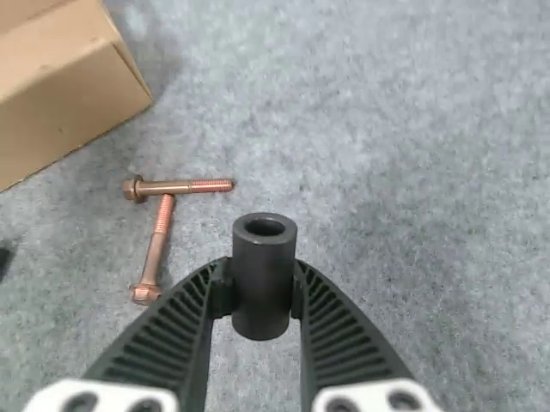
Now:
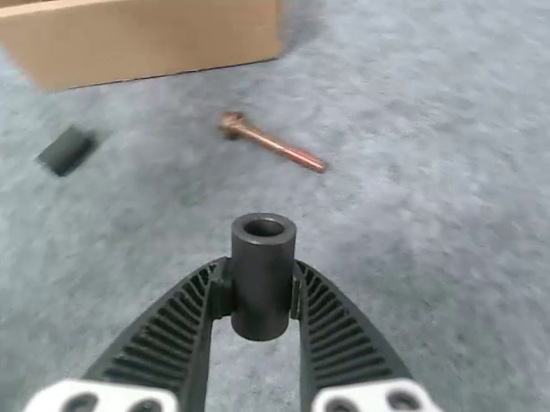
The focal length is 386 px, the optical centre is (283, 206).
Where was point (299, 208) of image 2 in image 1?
[215, 229]
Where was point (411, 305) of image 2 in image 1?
[340, 272]
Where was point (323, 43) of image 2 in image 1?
[189, 75]
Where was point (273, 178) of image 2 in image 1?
[184, 212]
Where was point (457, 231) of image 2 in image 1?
[357, 190]
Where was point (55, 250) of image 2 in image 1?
[9, 361]
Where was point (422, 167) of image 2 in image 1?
[309, 149]
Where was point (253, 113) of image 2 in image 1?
[147, 164]
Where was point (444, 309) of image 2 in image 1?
[369, 262]
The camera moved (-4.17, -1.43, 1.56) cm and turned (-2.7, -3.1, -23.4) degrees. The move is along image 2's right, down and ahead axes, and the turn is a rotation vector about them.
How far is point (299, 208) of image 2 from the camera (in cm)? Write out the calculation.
In image 1: (215, 229)
Lens distortion: small
Without the rotation = (215, 229) rotated by (2.7, 3.1, 23.4) degrees = (236, 187)
Disparity in x = 236 − 299 = -63 px
Pixels from centre = 236 − 283 = -47 px
Depth = (focal length × move right − pixels from centre × move ahead) ÷ disparity = (386 × (-4.17) − (-47) × 1.56) ÷ (-63) = (-1609.62 − (-73.32)) ÷ (-63) = -1536.3 ÷ (-63) = 24.4 cm
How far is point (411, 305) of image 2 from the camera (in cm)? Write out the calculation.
In image 1: (340, 272)
Lens distortion: small
Without the rotation = (340, 272) rotated by (2.7, 3.1, 23.4) degrees = (333, 276)
Disparity in x = 333 − 411 = -78 px
Pixels from centre = 333 − 283 = 50 px
Depth = (focal length × move right − pixels from centre × move ahead) ÷ disparity = (386 × (-4.17) − 50 × 1.56) ÷ (-78) = (-1609.62 − 78) ÷ (-78) = -1687.62 ÷ (-78) = 21.6 cm
